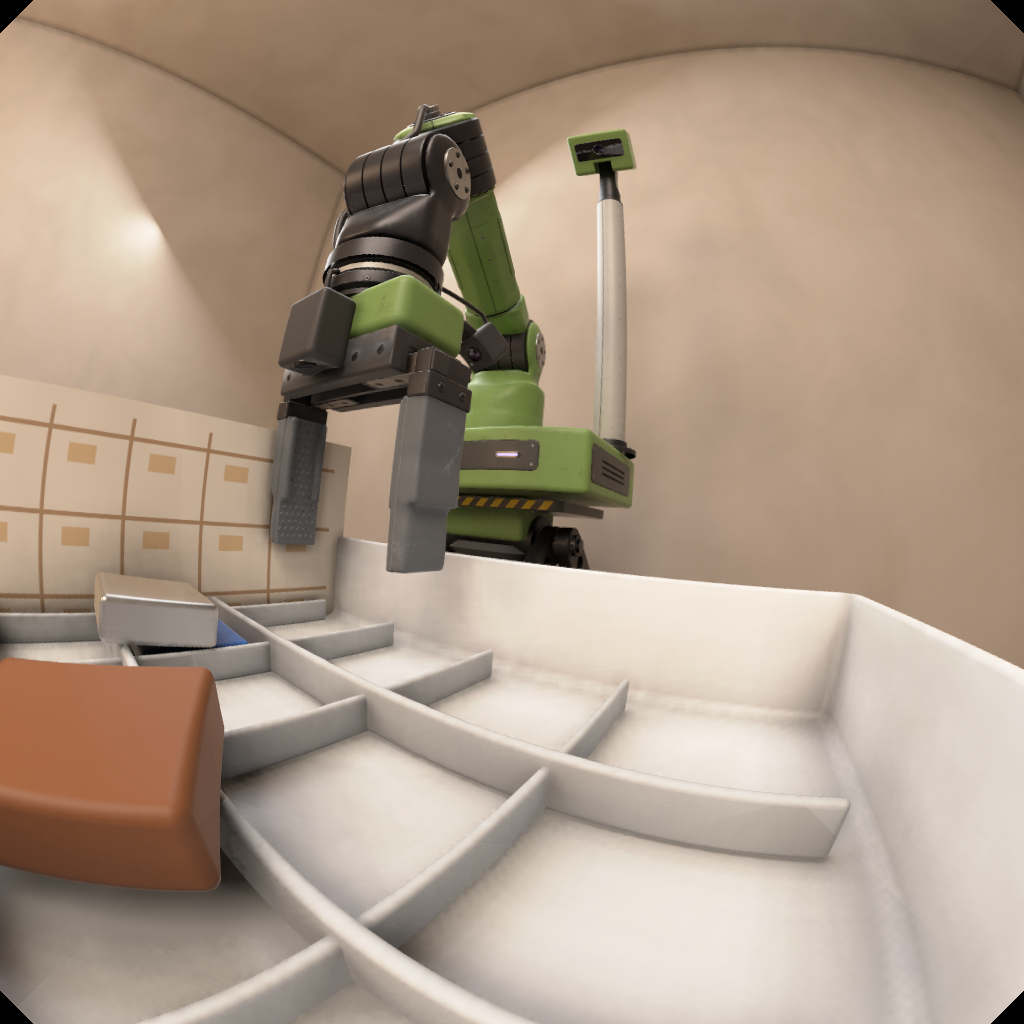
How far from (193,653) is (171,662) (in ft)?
0.03

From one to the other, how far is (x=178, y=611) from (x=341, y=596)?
0.15 metres

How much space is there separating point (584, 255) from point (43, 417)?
1.26 m

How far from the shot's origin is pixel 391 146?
18.1cm

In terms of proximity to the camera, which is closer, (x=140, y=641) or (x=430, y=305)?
(x=140, y=641)

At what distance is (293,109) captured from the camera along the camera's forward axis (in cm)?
121.0

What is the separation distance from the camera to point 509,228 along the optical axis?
1.20 metres

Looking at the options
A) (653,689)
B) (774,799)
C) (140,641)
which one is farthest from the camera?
(653,689)

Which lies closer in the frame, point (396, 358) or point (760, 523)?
point (396, 358)

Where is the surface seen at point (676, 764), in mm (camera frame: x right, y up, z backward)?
(53, -81, -112)

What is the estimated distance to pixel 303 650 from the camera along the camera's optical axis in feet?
0.47

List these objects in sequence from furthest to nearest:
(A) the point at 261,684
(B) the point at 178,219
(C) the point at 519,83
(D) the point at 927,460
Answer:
(C) the point at 519,83 → (B) the point at 178,219 → (D) the point at 927,460 → (A) the point at 261,684

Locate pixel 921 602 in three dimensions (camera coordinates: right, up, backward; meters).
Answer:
(0.898, -0.199, -0.600)

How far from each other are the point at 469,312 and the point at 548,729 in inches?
22.52

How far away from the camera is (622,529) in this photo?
0.97 meters

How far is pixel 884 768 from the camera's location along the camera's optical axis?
64 mm

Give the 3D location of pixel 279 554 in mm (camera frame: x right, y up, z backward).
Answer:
(-144, -26, -234)

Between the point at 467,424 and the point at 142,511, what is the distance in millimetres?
489

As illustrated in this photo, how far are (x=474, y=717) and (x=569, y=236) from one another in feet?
4.36

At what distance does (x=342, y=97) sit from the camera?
1203 mm

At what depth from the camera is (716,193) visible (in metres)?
0.86

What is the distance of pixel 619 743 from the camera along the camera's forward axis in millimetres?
128

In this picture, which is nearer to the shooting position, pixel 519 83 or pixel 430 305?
pixel 430 305
